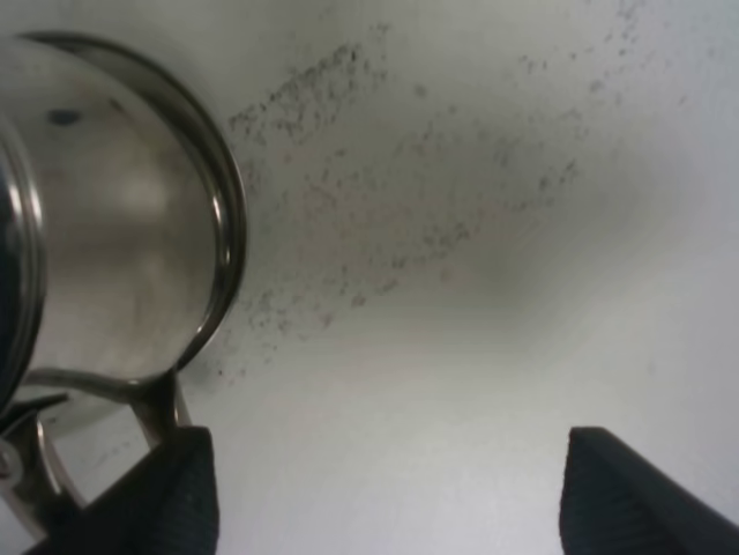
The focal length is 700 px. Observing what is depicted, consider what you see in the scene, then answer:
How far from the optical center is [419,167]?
0.586 feet

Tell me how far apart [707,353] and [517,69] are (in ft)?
0.282

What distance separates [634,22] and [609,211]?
0.045 metres

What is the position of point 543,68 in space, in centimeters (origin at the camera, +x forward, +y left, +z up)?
(17.4, -4.1, 5.3)

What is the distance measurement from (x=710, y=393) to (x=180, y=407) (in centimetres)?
13.8

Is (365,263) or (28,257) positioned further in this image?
(365,263)

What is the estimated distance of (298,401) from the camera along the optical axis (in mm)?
189

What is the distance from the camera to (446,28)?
17.4 cm

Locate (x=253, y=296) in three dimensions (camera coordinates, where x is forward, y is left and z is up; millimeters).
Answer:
(186, 32, -4)

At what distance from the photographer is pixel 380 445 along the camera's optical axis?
0.620ft

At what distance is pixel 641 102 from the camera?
0.569 feet

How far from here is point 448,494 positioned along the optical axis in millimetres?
189

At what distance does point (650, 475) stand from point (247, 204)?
12.1cm

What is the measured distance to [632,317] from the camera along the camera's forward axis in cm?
18.0

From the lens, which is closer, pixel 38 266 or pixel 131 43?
pixel 38 266

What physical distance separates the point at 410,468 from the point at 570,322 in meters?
0.058

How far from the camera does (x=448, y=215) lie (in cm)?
18.0

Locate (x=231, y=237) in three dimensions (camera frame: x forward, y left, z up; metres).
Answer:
(0.180, 0.037, 0.012)

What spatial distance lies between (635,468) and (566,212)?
0.091m

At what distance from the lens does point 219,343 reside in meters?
0.189

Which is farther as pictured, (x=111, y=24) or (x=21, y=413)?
(x=111, y=24)
